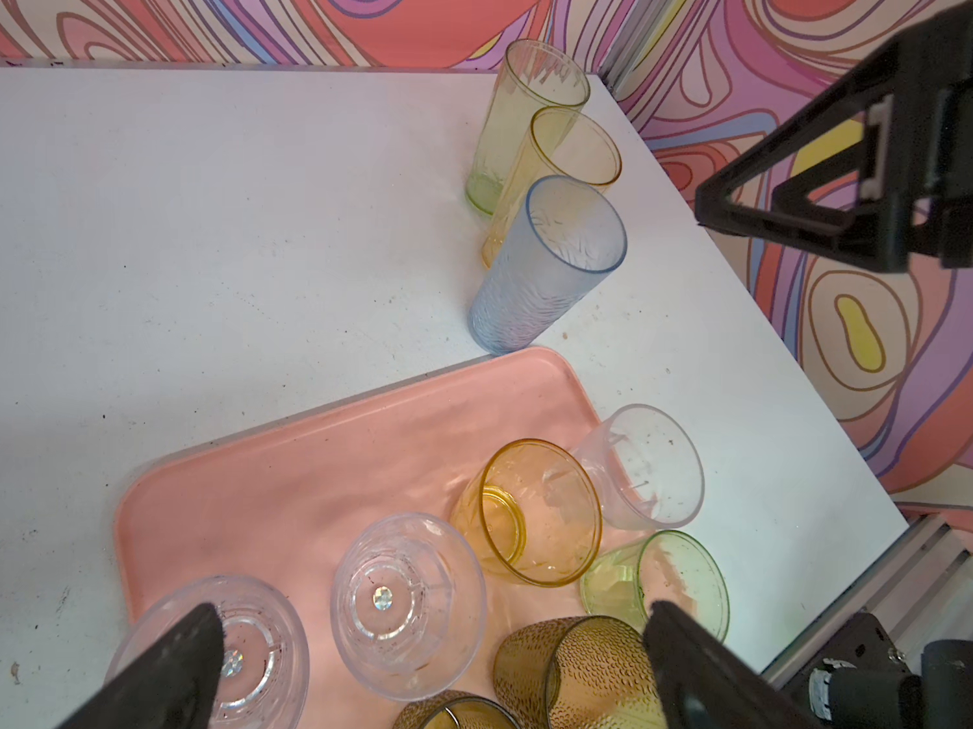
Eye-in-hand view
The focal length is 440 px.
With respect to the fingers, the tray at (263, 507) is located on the left.
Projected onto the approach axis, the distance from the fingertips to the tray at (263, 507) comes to 7 inches.
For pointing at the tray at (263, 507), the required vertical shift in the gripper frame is down.
